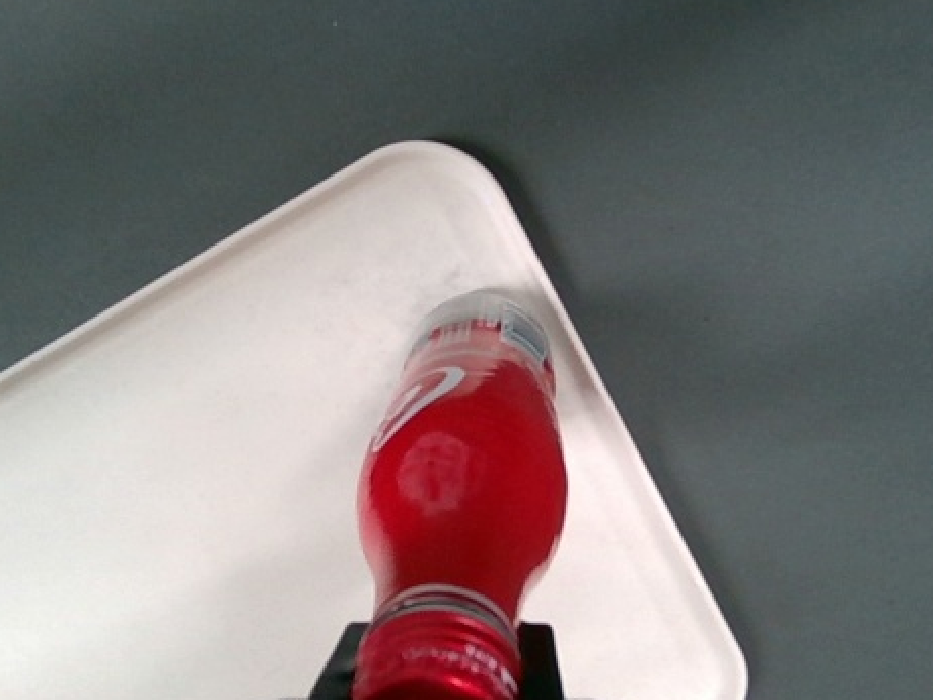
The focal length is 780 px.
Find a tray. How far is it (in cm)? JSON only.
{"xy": [104, 546], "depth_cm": 32.1}
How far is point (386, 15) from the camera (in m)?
0.27
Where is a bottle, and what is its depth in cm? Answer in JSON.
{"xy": [465, 471], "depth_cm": 15.9}
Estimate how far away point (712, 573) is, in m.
0.31
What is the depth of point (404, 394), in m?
0.19
